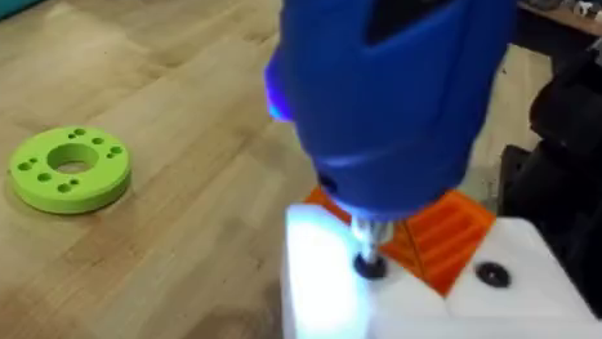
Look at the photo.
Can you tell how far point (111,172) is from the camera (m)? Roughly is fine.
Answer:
0.36 m
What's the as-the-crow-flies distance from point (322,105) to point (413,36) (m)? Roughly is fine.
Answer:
0.03 m
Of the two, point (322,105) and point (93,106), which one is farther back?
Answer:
point (93,106)
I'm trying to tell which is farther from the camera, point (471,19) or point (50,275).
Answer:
point (50,275)
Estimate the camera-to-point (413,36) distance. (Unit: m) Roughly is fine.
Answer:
0.10 m
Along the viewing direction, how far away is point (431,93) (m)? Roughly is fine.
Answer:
0.11 m
